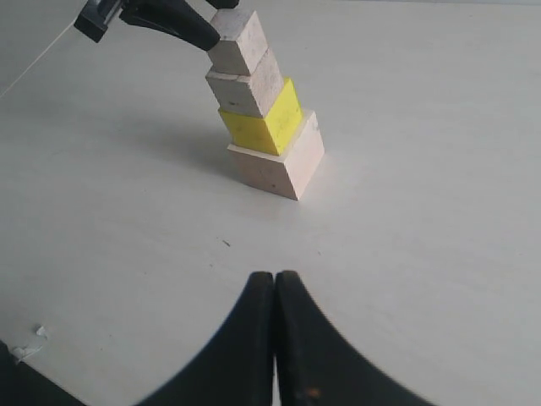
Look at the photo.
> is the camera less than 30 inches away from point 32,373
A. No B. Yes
B.
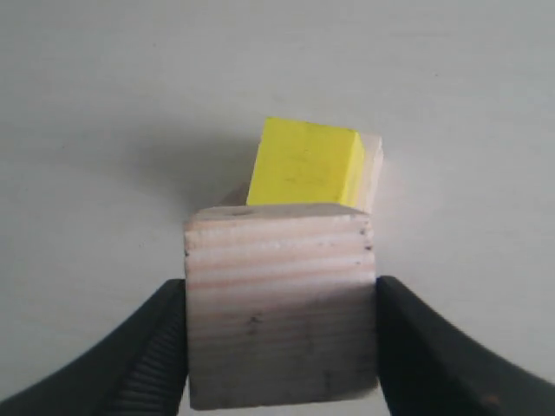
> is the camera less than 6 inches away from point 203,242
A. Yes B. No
A.
